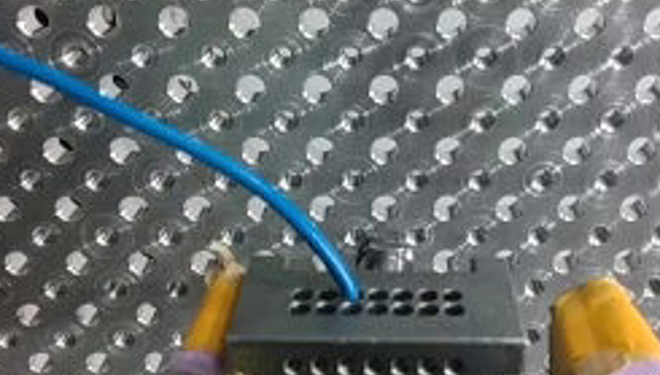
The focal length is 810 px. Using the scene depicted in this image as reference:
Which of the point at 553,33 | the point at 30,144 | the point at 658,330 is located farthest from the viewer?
the point at 658,330

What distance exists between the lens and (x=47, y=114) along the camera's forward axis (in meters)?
0.24

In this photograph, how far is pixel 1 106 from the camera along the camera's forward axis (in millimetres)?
243

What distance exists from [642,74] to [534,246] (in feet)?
0.22

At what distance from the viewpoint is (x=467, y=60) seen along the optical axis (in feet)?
0.77

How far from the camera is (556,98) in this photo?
0.24 metres

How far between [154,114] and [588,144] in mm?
132

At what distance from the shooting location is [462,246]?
0.26m

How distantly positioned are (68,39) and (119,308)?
88 mm

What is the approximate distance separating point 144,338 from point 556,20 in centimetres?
16.6

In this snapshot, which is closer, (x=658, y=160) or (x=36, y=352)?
(x=658, y=160)

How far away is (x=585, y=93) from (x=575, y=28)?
0.069ft

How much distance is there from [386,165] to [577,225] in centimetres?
6.7

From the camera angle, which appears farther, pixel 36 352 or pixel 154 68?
pixel 36 352

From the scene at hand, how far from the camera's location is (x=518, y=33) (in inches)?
9.02

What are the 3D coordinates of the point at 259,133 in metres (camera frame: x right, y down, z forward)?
(-0.021, -0.016, 0.247)

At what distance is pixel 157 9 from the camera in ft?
0.76

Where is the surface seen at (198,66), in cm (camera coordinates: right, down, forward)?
(-3.7, -3.5, 23.6)

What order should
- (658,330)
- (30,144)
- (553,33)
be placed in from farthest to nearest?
1. (658,330)
2. (30,144)
3. (553,33)

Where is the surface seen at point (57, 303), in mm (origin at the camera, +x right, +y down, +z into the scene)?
(-87, 37, 271)

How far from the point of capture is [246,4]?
0.753ft

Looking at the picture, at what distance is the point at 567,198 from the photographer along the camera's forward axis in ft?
0.84
